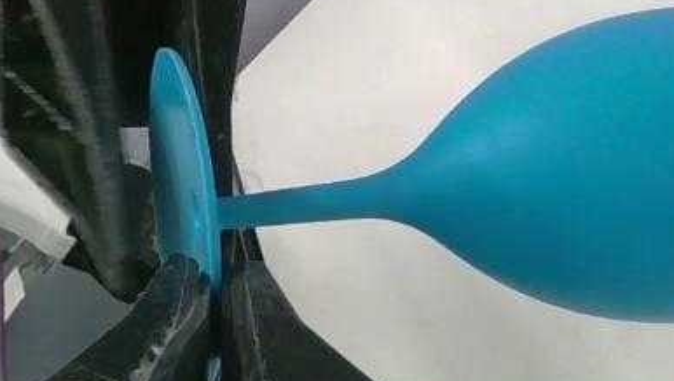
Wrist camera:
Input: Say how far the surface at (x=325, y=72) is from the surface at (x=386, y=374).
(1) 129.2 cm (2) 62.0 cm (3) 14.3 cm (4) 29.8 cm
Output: 4
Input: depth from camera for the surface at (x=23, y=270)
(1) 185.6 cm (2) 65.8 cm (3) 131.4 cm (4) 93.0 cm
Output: 4
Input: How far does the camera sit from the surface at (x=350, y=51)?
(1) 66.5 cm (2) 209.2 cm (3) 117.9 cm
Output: 1
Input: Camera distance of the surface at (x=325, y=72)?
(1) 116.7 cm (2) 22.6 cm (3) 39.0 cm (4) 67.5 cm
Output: 4
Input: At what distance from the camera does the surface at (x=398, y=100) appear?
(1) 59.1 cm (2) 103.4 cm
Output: 1
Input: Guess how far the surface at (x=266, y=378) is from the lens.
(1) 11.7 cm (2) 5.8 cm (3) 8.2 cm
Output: 3
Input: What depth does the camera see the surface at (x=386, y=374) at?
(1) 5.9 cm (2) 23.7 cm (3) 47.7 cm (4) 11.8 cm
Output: 3
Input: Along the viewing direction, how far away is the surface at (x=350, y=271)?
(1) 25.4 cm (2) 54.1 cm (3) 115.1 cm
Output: 2
